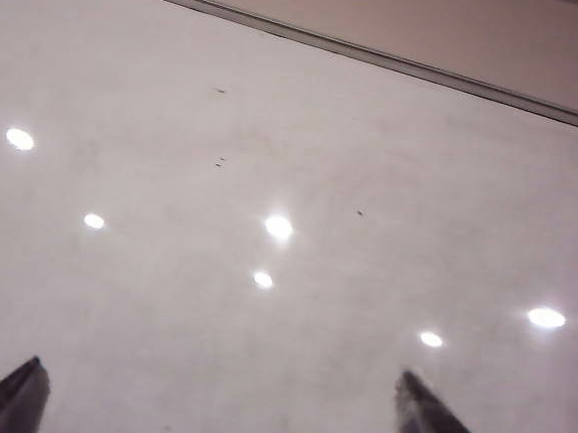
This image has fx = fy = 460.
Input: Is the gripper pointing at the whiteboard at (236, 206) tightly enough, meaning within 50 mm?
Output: no
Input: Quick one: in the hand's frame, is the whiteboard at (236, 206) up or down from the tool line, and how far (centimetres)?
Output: 12.1 cm down
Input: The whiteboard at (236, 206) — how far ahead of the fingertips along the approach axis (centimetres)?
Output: 25.0 cm
